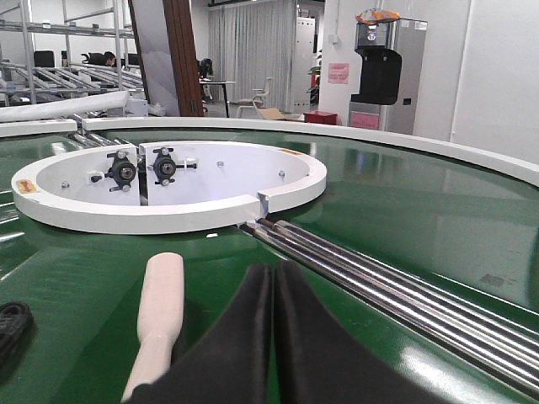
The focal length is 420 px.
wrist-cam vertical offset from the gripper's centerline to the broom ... 152 mm down
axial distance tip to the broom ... 188 mm
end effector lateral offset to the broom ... 91 mm to the left
